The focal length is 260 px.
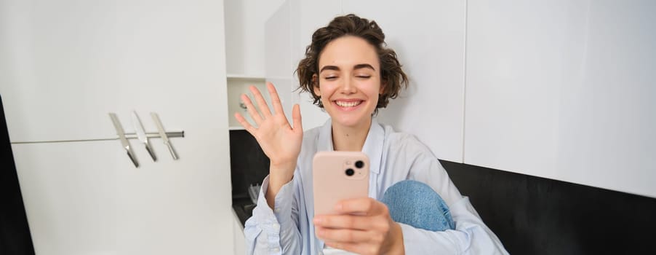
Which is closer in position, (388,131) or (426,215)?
(426,215)

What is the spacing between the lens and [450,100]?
54 cm

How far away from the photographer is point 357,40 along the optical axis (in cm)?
65

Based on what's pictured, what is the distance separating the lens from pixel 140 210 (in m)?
1.29

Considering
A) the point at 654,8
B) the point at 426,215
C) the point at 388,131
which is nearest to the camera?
the point at 654,8

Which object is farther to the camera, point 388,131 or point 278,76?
point 278,76

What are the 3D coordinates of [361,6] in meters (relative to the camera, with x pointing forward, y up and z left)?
(0.77, 0.36, -0.10)

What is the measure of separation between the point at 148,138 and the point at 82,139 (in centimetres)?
25

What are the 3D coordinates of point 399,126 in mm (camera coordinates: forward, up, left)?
(738, 3, -205)

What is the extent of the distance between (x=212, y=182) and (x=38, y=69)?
873 mm

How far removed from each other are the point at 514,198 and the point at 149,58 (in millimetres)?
1561

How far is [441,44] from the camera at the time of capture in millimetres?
554

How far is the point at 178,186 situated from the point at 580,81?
156 cm

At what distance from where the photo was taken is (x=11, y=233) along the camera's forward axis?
103 cm

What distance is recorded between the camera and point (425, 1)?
58cm

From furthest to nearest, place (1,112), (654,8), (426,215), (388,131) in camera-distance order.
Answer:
(1,112), (388,131), (426,215), (654,8)

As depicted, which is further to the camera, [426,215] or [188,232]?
[188,232]

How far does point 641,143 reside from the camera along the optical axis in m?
0.31

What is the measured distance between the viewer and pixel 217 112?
140 cm

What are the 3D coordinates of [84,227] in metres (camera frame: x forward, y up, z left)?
(1.21, -0.47, 1.14)

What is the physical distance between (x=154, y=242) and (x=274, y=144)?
4.05 feet

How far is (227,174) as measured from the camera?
57.3 inches

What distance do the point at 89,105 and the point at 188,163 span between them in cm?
49
